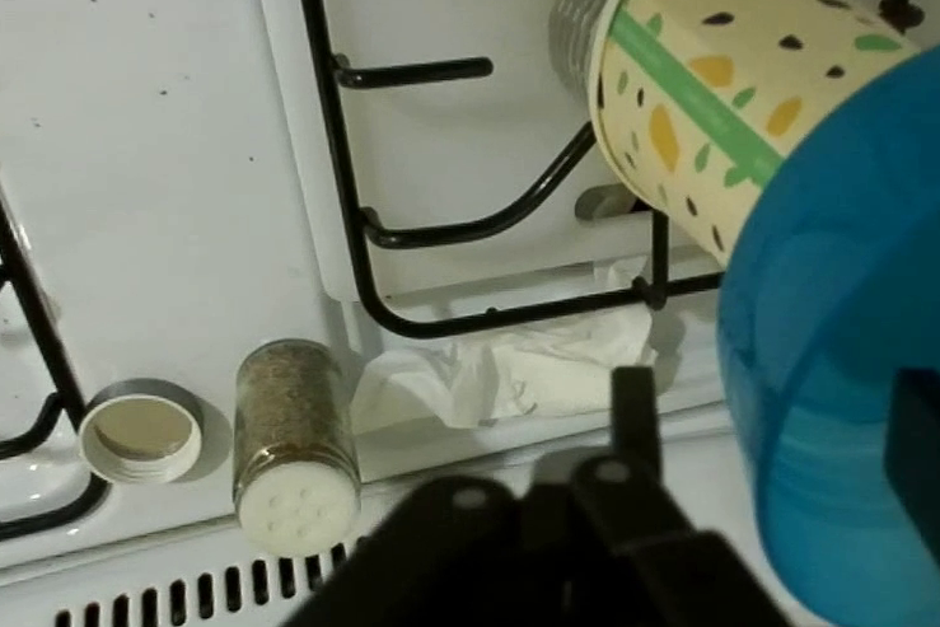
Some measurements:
How wide do my fingers need to spread to hold the small jar at pixel (x=293, y=433)?
[a] 41 mm
[b] 278 mm
[c] 78 mm
[d] 147 mm
a
The small jar at pixel (x=293, y=433) is how far from the camera?
[a] 328 mm
[b] 194 mm
[c] 943 mm
[d] 556 mm
a
